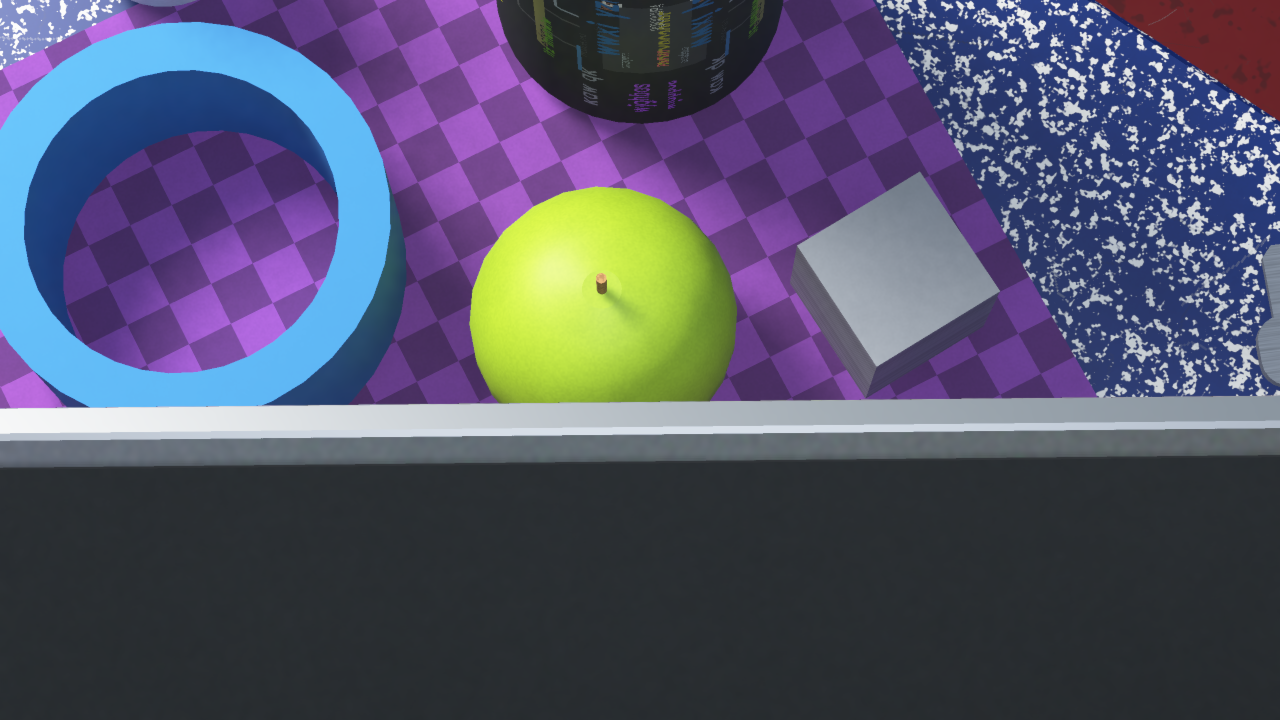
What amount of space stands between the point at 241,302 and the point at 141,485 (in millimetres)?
192

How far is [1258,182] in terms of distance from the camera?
74.3 cm

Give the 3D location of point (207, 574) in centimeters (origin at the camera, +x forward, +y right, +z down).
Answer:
(56.8, -8.6, 4.3)

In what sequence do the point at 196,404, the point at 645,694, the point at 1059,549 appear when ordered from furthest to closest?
the point at 196,404 → the point at 645,694 → the point at 1059,549

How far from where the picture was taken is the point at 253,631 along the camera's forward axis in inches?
22.93

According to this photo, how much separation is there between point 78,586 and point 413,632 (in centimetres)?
6.8

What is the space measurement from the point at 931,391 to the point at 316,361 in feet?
0.521

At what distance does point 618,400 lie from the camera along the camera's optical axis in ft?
2.219

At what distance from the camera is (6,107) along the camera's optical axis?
746 millimetres

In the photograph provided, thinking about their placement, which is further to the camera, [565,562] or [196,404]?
[196,404]

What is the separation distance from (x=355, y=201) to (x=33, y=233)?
8.1 centimetres

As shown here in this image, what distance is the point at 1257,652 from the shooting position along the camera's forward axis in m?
0.591

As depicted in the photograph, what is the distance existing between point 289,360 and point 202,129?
0.091m

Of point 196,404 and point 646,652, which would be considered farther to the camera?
point 196,404

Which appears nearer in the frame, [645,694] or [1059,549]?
[1059,549]

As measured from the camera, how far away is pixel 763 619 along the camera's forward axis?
581 mm

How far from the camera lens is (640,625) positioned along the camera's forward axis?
582 mm

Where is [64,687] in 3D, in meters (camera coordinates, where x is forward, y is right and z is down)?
(0.597, -0.120, 0.068)

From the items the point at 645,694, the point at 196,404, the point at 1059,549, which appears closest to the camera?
the point at 1059,549

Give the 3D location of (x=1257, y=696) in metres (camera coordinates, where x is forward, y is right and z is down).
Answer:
(0.603, 0.130, 0.071)

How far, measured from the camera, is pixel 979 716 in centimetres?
60.8

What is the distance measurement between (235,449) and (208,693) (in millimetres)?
81

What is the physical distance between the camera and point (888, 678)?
59.7 cm
